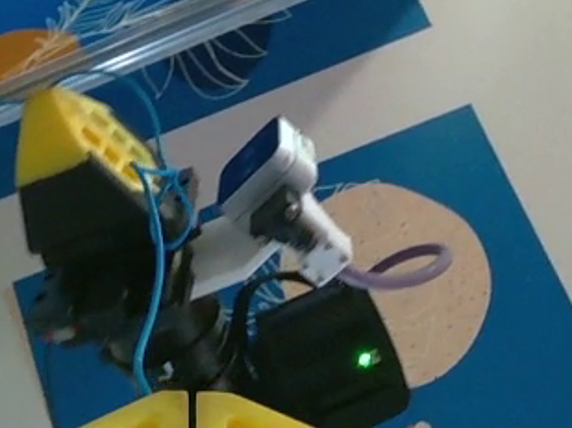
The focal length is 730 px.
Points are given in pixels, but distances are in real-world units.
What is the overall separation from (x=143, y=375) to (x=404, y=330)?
0.582m

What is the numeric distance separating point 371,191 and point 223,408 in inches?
32.64

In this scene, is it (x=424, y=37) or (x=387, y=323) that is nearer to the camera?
(x=387, y=323)

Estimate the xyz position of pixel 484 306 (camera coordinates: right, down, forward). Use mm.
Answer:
(222, 104, 879)

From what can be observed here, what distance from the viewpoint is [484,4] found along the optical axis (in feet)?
3.107

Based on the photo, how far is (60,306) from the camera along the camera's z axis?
29.8 centimetres

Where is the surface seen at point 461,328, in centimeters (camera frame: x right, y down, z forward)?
(19.6, 12.9, 87.5)

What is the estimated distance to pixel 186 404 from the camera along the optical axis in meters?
0.089

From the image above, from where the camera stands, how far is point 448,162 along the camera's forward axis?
91.2 cm

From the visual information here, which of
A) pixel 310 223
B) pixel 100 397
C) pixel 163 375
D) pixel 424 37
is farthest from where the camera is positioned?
pixel 424 37

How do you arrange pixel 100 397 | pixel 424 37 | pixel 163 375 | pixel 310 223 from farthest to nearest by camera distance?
pixel 424 37, pixel 100 397, pixel 163 375, pixel 310 223

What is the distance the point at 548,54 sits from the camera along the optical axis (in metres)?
0.932

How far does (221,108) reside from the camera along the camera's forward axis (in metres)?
0.934

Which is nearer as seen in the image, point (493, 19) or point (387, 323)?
point (387, 323)

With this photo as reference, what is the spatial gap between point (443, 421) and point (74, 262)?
2.103ft

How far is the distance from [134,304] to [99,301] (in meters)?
0.015

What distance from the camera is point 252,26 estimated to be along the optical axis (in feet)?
3.126

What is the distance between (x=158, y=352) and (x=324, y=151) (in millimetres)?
611

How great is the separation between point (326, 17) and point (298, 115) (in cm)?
13.9

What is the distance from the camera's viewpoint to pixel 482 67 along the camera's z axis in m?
0.933

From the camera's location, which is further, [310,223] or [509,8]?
[509,8]

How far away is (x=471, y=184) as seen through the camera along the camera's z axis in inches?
35.67

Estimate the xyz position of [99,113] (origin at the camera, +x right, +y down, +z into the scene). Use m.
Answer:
(-0.084, -0.045, 0.319)
